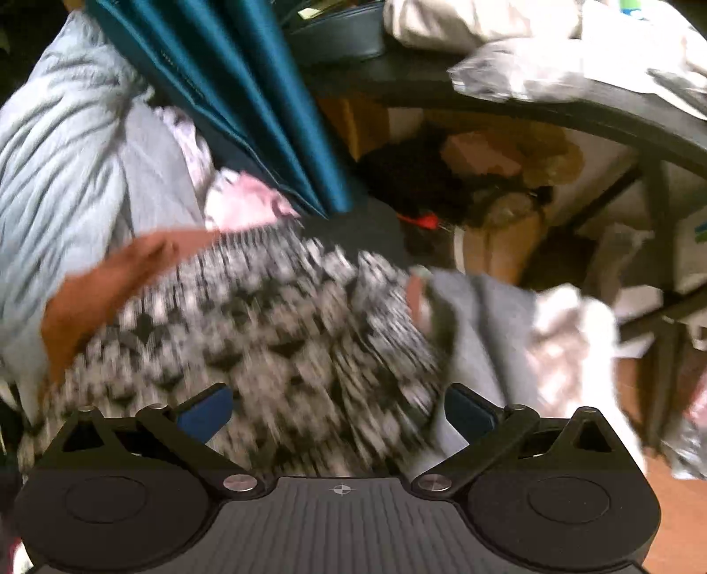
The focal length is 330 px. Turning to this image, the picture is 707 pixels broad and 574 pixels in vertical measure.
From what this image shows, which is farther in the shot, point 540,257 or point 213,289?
point 540,257

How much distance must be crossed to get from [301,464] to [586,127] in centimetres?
28.6

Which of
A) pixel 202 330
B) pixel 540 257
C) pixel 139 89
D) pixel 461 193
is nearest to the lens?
pixel 202 330

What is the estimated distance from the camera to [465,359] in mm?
203

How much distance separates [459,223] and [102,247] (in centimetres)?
51.2

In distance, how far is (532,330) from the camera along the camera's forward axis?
0.760 ft

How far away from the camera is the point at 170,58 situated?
0.688 ft

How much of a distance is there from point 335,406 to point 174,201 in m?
0.239

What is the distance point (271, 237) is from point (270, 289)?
6.1 cm

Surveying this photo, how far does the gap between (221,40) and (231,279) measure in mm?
221

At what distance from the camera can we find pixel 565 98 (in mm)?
138

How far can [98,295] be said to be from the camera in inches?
7.50

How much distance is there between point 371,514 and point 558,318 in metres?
0.259

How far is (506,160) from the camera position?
538 millimetres

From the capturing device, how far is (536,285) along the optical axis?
2.042 ft

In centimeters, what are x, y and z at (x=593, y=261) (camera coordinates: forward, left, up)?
(58.7, -56.8, 11.1)

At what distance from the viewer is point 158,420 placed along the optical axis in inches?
2.99

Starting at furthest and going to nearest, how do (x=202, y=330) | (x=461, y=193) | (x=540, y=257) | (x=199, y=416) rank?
(x=540, y=257)
(x=461, y=193)
(x=202, y=330)
(x=199, y=416)

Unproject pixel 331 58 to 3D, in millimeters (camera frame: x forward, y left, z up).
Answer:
(310, 12, 297)

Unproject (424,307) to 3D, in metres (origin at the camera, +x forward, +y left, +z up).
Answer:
(0.279, -0.071, 0.002)

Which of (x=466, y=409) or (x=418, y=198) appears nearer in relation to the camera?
(x=466, y=409)

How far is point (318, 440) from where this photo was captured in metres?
0.175

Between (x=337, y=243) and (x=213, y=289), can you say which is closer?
(x=213, y=289)
